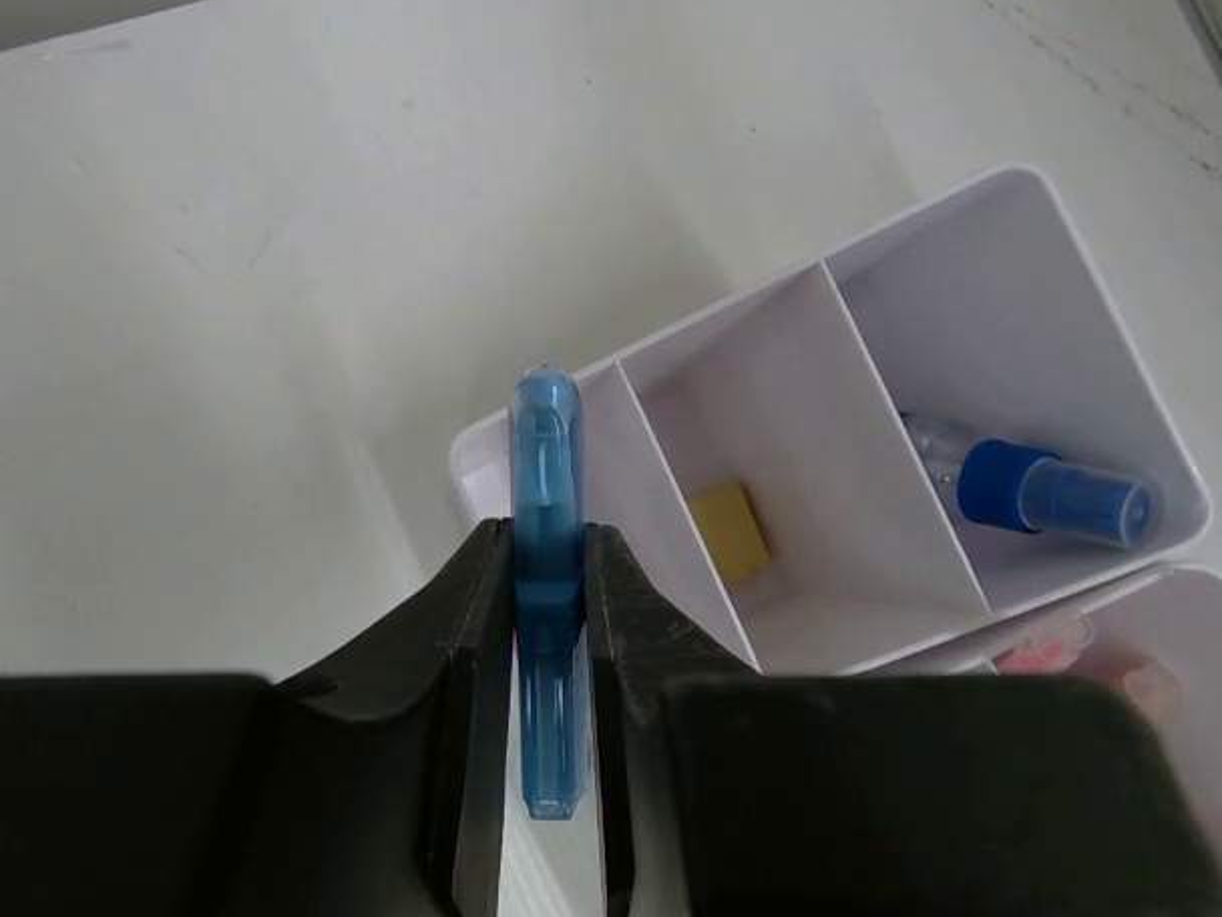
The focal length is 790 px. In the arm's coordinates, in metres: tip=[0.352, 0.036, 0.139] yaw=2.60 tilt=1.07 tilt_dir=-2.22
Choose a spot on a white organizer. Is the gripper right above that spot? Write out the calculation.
White organizer: at (965, 312)
Where the gripper would land: (553, 531)
Gap right in the image ≈ 0.114 m
Gap up in the image ≈ 0.059 m
Image right, in the arm's axes = (cos(yaw), sin(yaw)) = (cos(2.60), sin(2.60)) = (-0.857, 0.516)
Image up, in the arm's axes = (-sin(yaw), cos(yaw)) = (-0.516, -0.857)
Move = gap right × image right + gap up × image up = 0.114 × (-0.857, 0.516) + 0.059 × (-0.516, -0.857) = (-0.128, 0.008) m
Goal = tip + move = (0.352, 0.036) + (-0.128, 0.008) = (0.224, 0.044) m
Length of the move = √((-0.128)² + 0.008²) = 0.128 m
Lined up (within 0.02 m)? 0.128 ≥ 0.02, so no
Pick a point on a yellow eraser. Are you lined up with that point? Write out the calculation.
Yellow eraser: at (724, 515)
Where the gripper would land: (553, 531)
Gap right in the image ≈ 0.078 m
Gap up in the image ≈ 0.013 m
Image right, in the arm's axes = (cos(yaw), sin(yaw)) = (cos(2.60), sin(2.60)) = (-0.857, 0.516)
Image up, in the arm's axes = (-sin(yaw), cos(yaw)) = (-0.516, -0.857)
Move = gap right × image right + gap up × image up = 0.078 × (-0.857, 0.516) + 0.013 × (-0.516, -0.857) = (-0.074, 0.029) m
Goal = tip + move = (0.352, 0.036) + (-0.074, 0.029) = (0.278, 0.065) m
Length of the move = √((-0.074)² + 0.029²) = 0.079 m
Lined up (within 0.02 m)? 0.079 ≥ 0.02, so no
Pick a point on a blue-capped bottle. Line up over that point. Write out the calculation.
Blue-capped bottle: at (995, 483)
Where the gripper would land: (553, 531)
Gap right in the image ≈ 0.119 m
Gap up in the image ≈ 0.014 m
Image right, in the arm's axes = (cos(yaw), sin(yaw)) = (cos(2.60), sin(2.60)) = (-0.857, 0.516)
Image up, in the arm's axes = (-sin(yaw), cos(yaw)) = (-0.516, -0.857)
Move = gap right × image right + gap up × image up = 0.119 × (-0.857, 0.516) + 0.014 × (-0.516, -0.857) = (-0.109, 0.049) m
Goal = tip + move = (0.352, 0.036) + (-0.109, 0.049) = (0.243, 0.085) m
Length of the move = √((-0.109)² + 0.049²) = 0.120 m
Lined up before moving (within 0.02 m)? 0.120 ≥ 0.02, so no
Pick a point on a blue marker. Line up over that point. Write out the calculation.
Blue marker: at (545, 403)
Where the gripper would land: (553, 531)
Gap right in the image ≈ -0.003 m
Gap up in the image ≈ 0.023 m
Image right, in the arm's axes = (cos(yaw), sin(yaw)) = (cos(2.60), sin(2.60)) = (-0.857, 0.516)
Image up, in the arm's axes = (-sin(yaw), cos(yaw)) = (-0.516, -0.857)
Move = gap right × image right + gap up × image up = -0.003 × (-0.857, 0.516) + 0.023 × (-0.516, -0.857) = (-0.009, -0.021) m
Goal = tip + move = (0.352, 0.036) + (-0.009, -0.021) = (0.343, 0.015) m
Length of the move = √((-0.009)² + (-0.021)²) = 0.023 m
Lined up before moving (within 0.02 m)? 0.023 ≥ 0.02, so no
